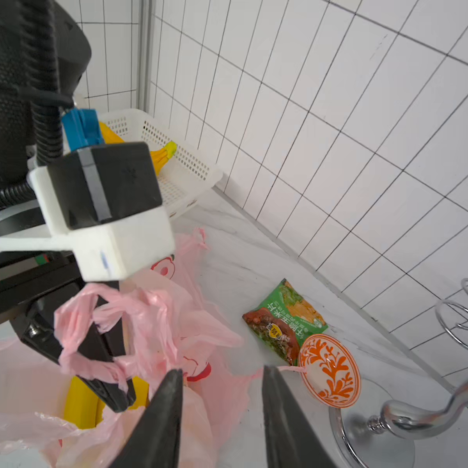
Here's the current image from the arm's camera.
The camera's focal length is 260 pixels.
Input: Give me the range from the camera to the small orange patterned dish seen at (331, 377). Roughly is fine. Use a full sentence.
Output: From the viewpoint of this photo, the small orange patterned dish seen at (331, 377) is 49 cm away.
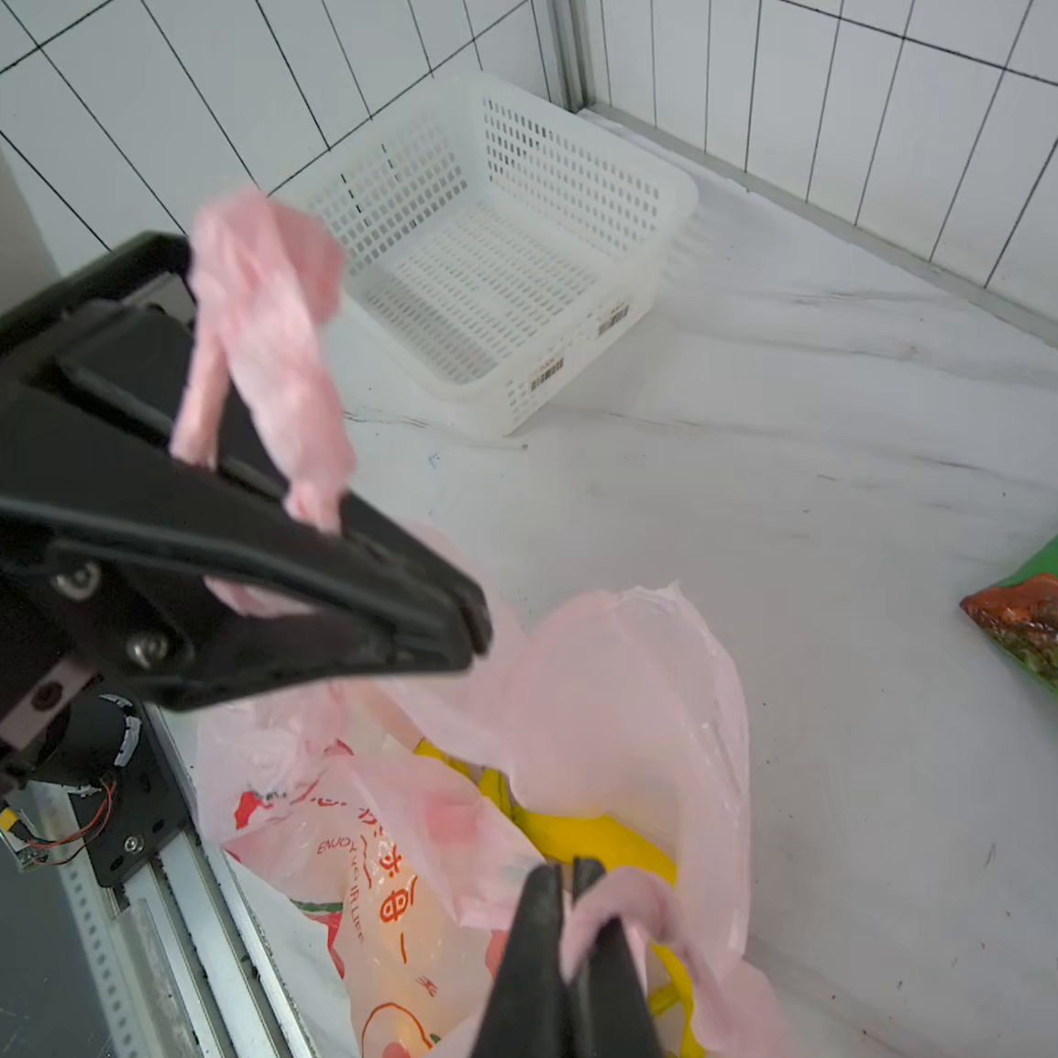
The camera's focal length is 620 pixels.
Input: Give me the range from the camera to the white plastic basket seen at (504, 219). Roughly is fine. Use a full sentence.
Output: From the viewpoint of this photo, the white plastic basket seen at (504, 219) is 66 cm away.
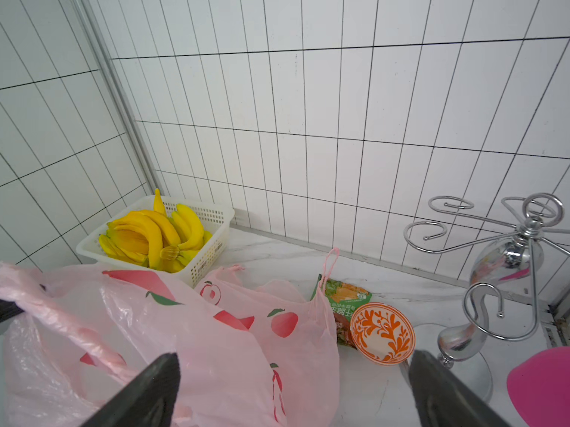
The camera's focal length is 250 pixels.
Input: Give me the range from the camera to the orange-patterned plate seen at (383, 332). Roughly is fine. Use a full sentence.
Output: From the viewpoint of this photo, the orange-patterned plate seen at (383, 332) is 50 cm away.
